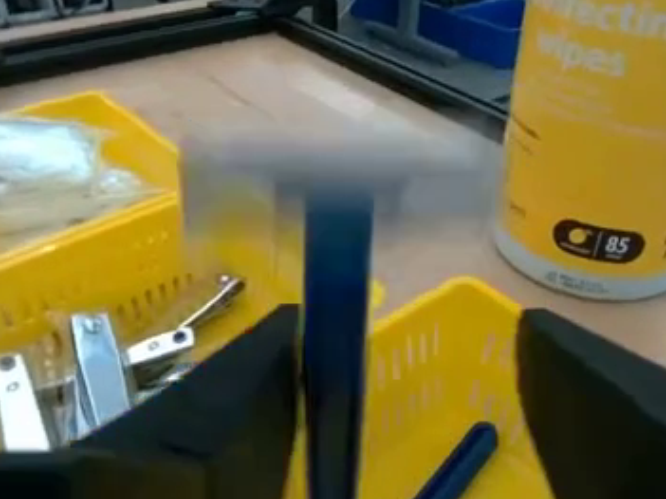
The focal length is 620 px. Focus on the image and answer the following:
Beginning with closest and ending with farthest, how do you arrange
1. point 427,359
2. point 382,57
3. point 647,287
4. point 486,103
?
point 427,359 → point 647,287 → point 486,103 → point 382,57

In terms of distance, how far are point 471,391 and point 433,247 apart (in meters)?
0.120

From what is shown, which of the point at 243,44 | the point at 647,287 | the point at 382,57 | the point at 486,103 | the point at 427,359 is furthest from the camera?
the point at 243,44

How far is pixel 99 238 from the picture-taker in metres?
0.260

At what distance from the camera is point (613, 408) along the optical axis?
0.072m

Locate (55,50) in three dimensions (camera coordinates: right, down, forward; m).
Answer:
(-0.262, -0.189, 0.576)

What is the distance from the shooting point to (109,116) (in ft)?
1.215

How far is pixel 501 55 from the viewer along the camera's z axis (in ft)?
9.237

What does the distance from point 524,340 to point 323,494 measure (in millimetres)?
41

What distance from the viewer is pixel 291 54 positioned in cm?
61.5

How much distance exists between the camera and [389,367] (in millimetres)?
218

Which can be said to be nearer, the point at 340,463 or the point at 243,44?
the point at 340,463

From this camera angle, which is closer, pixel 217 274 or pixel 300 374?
pixel 300 374

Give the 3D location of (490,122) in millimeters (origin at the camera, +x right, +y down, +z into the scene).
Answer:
(121, -97, 463)

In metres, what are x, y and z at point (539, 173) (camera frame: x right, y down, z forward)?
(0.100, -0.037, 0.292)

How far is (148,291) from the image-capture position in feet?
0.941

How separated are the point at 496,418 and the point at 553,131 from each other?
0.131m

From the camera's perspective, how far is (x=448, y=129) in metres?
0.474

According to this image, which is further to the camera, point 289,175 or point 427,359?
point 427,359

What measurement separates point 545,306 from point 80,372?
210 millimetres

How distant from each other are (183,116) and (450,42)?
2.774 metres

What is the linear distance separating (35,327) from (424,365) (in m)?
0.159

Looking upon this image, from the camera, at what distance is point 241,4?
680 mm
